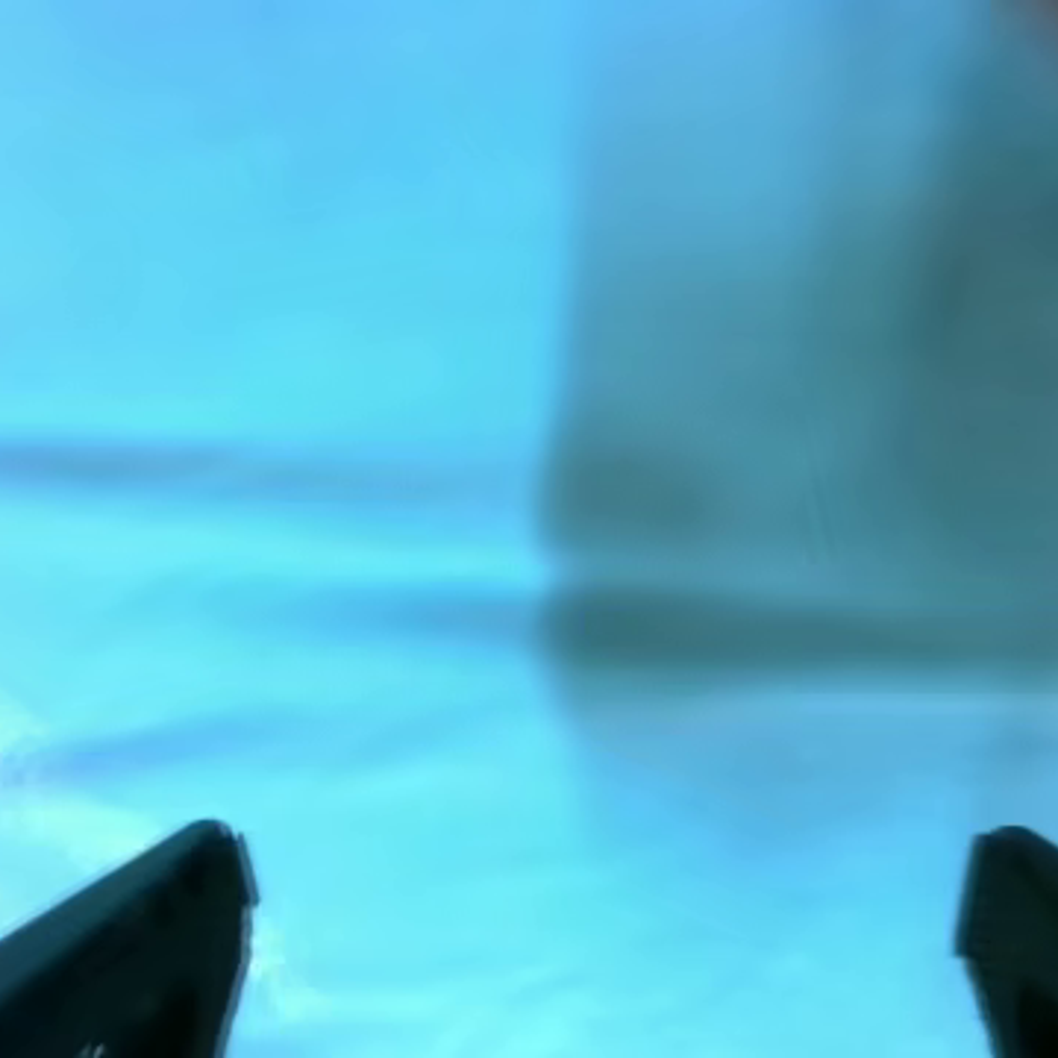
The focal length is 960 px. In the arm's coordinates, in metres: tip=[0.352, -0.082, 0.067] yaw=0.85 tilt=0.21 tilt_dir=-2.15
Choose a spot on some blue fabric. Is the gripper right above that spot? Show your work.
Blue fabric: at (592, 454)
Spot straight below the gripper: (702, 535)
Offset right in the picture ≈ -0.019 m
Offset up in the picture ≈ 0.013 m
Picture right, in the arm's axes = (cos(yaw), sin(yaw)) = (cos(0.85), sin(0.85)) = (0.660, 0.751)
Picture up, in the arm's axes = (-sin(yaw), cos(yaw)) = (-0.751, 0.660)
Move = offset right * picture right + offset up * picture up = -0.019 * (0.660, 0.751) + 0.013 * (-0.751, 0.660) = (-0.022, -0.006) m
Goal = tip + move = (0.352, -0.082) + (-0.022, -0.006) = (0.330, -0.088) m
Distance to move = sqrt((-0.022)^2 + (-0.006)^2) = 0.023 m
Lined up (within 0.02 m)? 0.023 >= 0.02, so no
